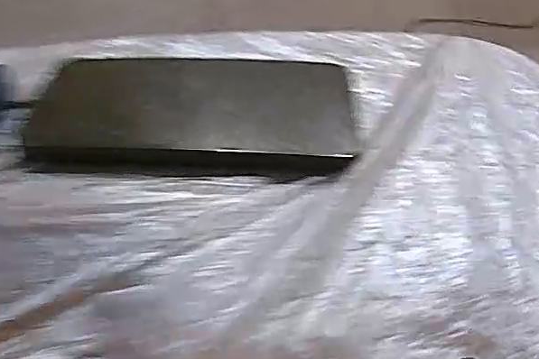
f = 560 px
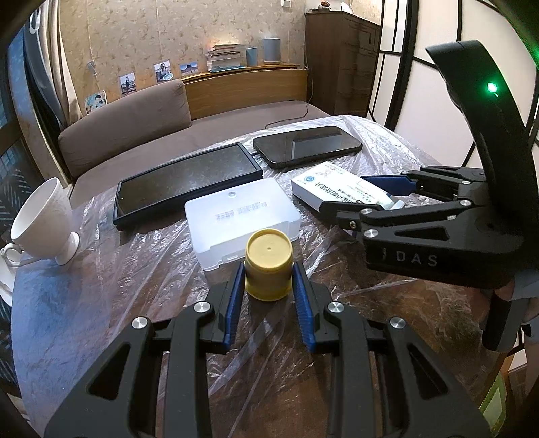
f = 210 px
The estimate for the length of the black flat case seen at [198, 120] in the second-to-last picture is 13.7 centimetres.
